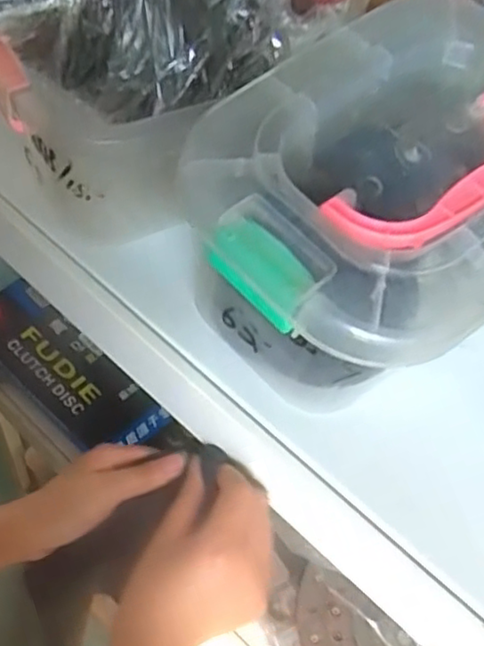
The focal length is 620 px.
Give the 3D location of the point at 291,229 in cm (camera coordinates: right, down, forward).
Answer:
(1.7, -3.5, 27.4)

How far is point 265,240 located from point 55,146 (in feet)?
0.46

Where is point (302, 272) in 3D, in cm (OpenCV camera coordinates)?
(2.2, -1.7, 26.8)

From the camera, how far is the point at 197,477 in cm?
37.0

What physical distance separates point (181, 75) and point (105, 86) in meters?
0.04

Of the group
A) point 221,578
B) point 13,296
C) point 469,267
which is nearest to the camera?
point 469,267

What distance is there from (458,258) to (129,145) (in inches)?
7.44

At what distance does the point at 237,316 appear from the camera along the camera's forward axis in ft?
1.09

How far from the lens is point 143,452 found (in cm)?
40.6

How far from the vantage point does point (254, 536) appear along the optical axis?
332mm

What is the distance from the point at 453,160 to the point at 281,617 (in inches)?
17.73

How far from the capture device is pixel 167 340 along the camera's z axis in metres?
0.37

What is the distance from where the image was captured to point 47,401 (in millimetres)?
705

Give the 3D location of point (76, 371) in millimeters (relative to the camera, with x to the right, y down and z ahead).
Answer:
(-199, 59, 724)

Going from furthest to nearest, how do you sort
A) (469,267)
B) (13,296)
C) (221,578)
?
(13,296) → (221,578) → (469,267)

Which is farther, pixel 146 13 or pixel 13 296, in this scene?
pixel 13 296

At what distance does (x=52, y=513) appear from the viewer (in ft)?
1.17

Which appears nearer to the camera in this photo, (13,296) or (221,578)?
(221,578)

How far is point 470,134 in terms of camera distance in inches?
12.86

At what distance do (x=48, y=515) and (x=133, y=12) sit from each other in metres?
0.27

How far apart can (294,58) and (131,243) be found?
13.5 cm

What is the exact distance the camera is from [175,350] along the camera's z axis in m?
0.37
